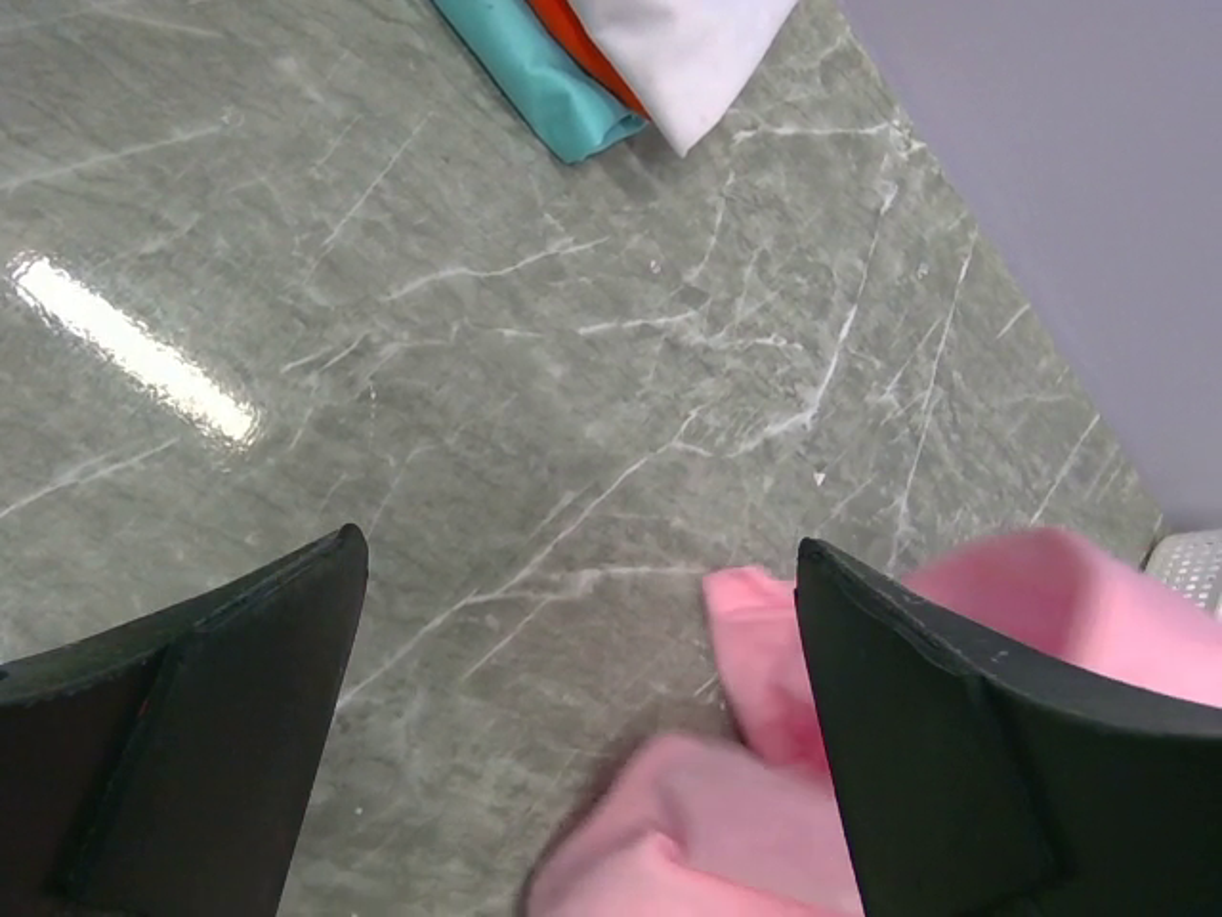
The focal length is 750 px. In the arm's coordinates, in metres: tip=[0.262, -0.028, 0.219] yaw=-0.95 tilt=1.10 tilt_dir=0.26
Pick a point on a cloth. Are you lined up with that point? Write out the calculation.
Cloth: pixel (575, 115)
Where the gripper would land if it went straight down: (318, 541)
Offset right in the image ≈ 0.101 m
Offset up in the image ≈ 0.210 m
Image right, in the arm's axes = (cos(yaw), sin(yaw)) = (cos(-0.95), sin(-0.95)) = (0.582, -0.813)
Image up, in the arm's axes = (-sin(yaw), cos(yaw)) = (0.813, 0.582)
Move = offset right × image right + offset up × image up = 0.101 × (0.582, -0.813) + 0.210 × (0.813, 0.582) = (0.230, 0.040) m
Target = tip + move = (0.262, -0.028) + (0.230, 0.040) = (0.492, 0.012) m
Distance to move = √(0.230² + 0.040²) = 0.233 m
Lined up (within 0.02 m)? 0.233 ≥ 0.02, so no
